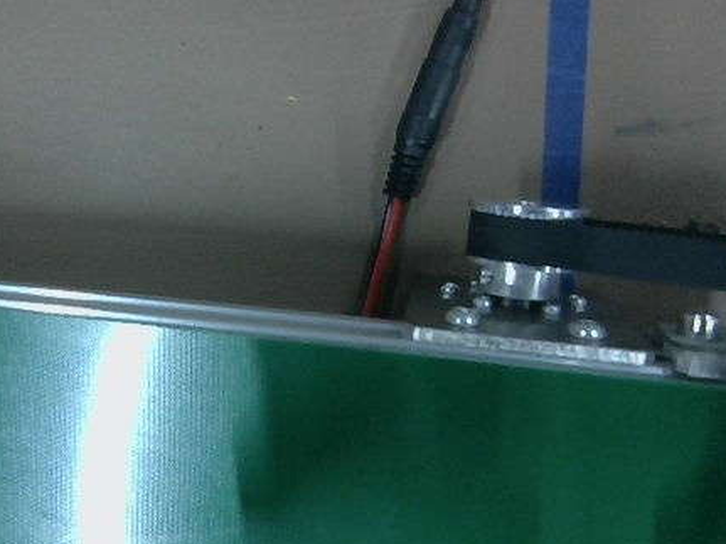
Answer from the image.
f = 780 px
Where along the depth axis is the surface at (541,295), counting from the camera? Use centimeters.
~17.9 centimeters
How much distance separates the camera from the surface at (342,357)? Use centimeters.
~15.7 centimeters
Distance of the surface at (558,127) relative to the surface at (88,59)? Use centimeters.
~13.3 centimeters
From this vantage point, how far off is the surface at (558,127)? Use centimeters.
~21.5 centimeters
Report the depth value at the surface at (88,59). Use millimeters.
~222 millimeters
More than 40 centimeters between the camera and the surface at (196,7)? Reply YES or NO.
NO
